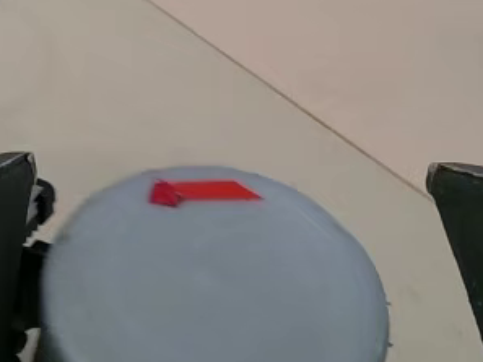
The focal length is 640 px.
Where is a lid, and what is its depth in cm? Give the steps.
Position in the image: (210, 302)
Edges: (42, 280), (389, 347)
Span in pixels = √((389 - 42)² + (347 - 280)²) = 353 px
True span ≈ 4.8 cm
Depth = focal length × true span / span in pixels = 640 × 4.8 / 353 = 8.7 cm
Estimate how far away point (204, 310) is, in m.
0.083
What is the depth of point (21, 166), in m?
0.091
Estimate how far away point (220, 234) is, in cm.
9.4
